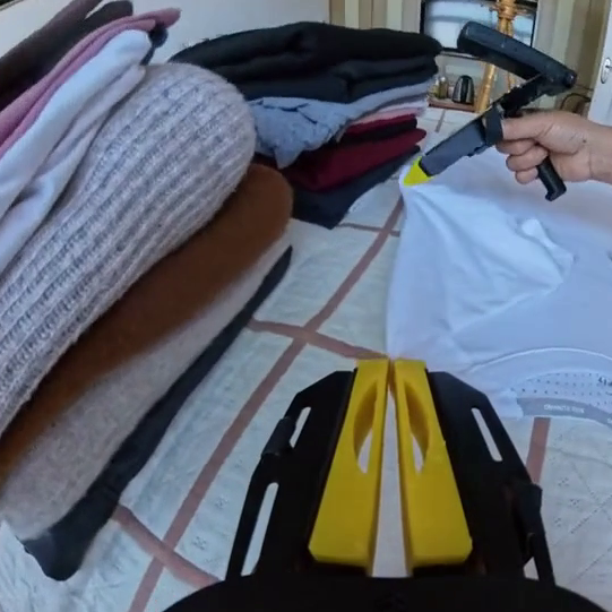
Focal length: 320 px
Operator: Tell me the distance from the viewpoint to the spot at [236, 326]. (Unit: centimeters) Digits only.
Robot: 28
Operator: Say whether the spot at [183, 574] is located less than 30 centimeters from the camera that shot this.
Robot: yes
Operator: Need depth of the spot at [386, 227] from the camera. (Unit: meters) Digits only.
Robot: 0.39
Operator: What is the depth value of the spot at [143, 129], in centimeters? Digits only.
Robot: 15
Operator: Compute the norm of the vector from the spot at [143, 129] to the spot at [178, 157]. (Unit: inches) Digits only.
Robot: 1
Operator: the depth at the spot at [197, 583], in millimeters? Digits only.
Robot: 141
